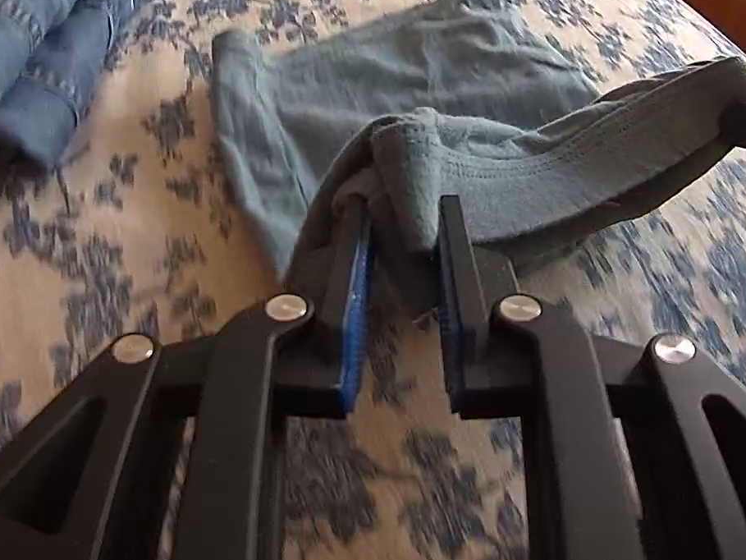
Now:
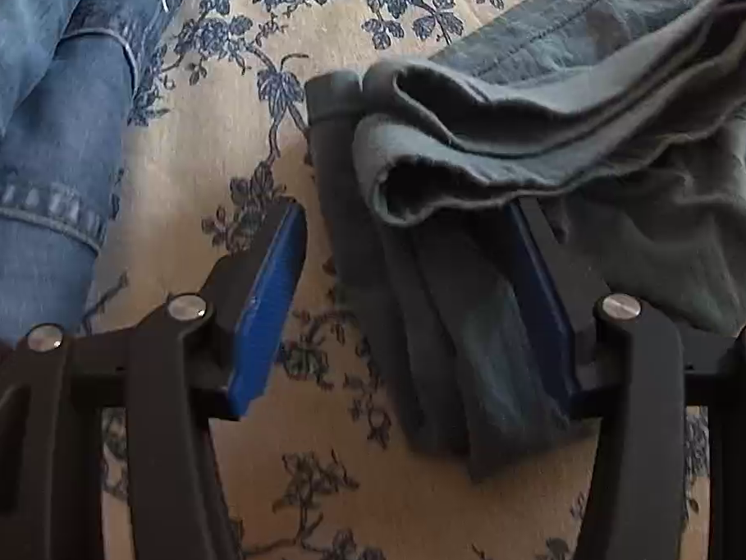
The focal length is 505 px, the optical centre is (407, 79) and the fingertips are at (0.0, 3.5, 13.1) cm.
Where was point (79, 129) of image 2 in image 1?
[81, 51]
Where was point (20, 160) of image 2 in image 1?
[46, 58]
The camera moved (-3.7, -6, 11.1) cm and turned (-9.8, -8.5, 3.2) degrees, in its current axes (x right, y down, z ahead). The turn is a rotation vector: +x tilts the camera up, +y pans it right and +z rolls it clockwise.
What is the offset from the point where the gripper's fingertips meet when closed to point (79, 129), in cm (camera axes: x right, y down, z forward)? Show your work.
Match in image 1: (81, 51)
Lens distortion: significant, but it mostly cancels in the depth
Corrected for the turn = (81, 51) rotated by (9.8, 8.5, -3.2) degrees = (170, -16)
Shift in y = -16 - 129 = -145 px
Pixels from centre = -16 - 79 = -95 px
Depth = (focal length × move down - pixels from centre × move ahead) / shift = (505 × (-6) - (-95) × 11.1) / (-145) = (-3030 - (-1054.5)) / (-145) = -1975.5 / (-145) = 13.6 cm
Right of the camera ≈ -10.5 cm
Down from the camera ≈ 1.6 cm
From the fingertips = (right, down, depth) - fingertips = (-10.5, 1.6, 13.6) - (0.0, 3.5, 13.1) = (-10.5, -1.9, 0.5) cm
Between the fingers? no
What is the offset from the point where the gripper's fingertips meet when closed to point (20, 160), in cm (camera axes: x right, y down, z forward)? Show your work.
Match in image 1: (46, 58)
Lens distortion: too large to triangulate
Estimated depth ≈ 11.1 cm
Right of the camera ≈ -11.0 cm
Down from the camera ≈ 2.3 cm
From the fingertips = (right, down, depth) - fingertips = (-11.0, 2.3, 11.1) - (0.0, 3.5, 13.1) = (-11.0, -1.2, -2.0) cm
Between the fingers? no
